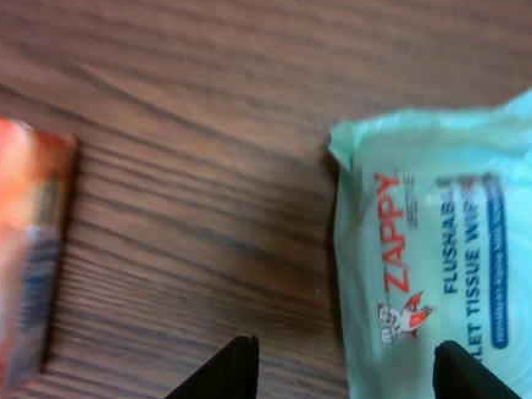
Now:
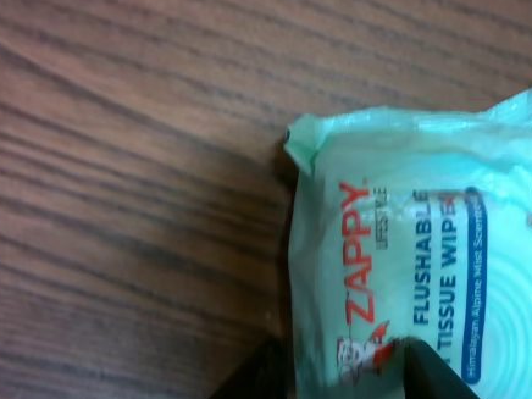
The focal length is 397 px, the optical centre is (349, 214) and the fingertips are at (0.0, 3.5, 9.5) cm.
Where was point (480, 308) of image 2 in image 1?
[502, 277]
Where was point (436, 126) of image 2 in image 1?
[456, 122]
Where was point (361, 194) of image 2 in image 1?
[393, 183]
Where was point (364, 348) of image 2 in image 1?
[401, 314]
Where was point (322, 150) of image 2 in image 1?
[359, 148]
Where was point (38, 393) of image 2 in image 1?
[140, 354]
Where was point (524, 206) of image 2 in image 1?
out of view
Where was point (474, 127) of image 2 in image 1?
[490, 121]
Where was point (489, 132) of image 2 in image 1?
[504, 124]
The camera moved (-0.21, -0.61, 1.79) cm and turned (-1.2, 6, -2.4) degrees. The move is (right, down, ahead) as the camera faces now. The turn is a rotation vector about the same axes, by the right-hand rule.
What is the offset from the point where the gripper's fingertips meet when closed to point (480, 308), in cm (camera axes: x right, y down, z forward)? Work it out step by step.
In image 1: (502, 277)
Lens distortion: small
Corrected for the turn = (502, 277) rotated by (1.2, -6, 2.4) degrees = (453, 272)
Shift in y = 272 − 308 = -36 px
Pixels from centre = 272 − 214 = 58 px
Depth = (focal length × move down − pixels from centre × move ahead) ÷ shift = (397 × (-0.61) − 58 × 1.79) ÷ (-36) = (-242.17 − 103.82) ÷ (-36) = -345.99 ÷ (-36) = 9.6 cm
Right of the camera = (x − centre x) × depth ÷ focal length = (480 − 349) × 9.6 ÷ 397 = 3.2 cm
Down from the camera = (y − centre y) × depth ÷ focal length = (308 − 214) × 9.6 ÷ 397 = 2.3 cm
From the fingertips = (right, down, depth) − fingertips = (3.2, 2.3, 9.6) − (0.0, 3.5, 9.5) = (3.2, -1.2, 0.1) cm
Would closing now pinch that exact spot? maybe
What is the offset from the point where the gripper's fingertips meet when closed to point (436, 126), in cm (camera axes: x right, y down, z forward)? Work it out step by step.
In image 1: (456, 122)
Lens distortion: small
Corrected for the turn = (456, 122) rotated by (1.2, -6, 2.4) degrees = (417, 119)
Shift in x = 417 − 436 = -19 px
Pixels from centre = 417 − 349 = 68 px
Depth = (focal length × move right − pixels from centre × move ahead) ÷ shift = (397 × (-0.21) − 68 × 1.79) ÷ (-19) = (-83.37 − 121.72) ÷ (-19) = -205.09 ÷ (-19) = 10.8 cm
Right of the camera = (x − centre x) × depth ÷ focal length = (436 − 349) × 10.8 ÷ 397 = 2.4 cm
Down from the camera = (y − centre y) × depth ÷ focal length = (126 − 214) × 10.8 ÷ 397 = -2.4 cm
From the fingertips = (right, down, depth) − fingertips = (2.4, -2.4, 10.8) − (0.0, 3.5, 9.5) = (2.4, -5.9, 1.3) cm
Would closing now pinch that exact spot? no
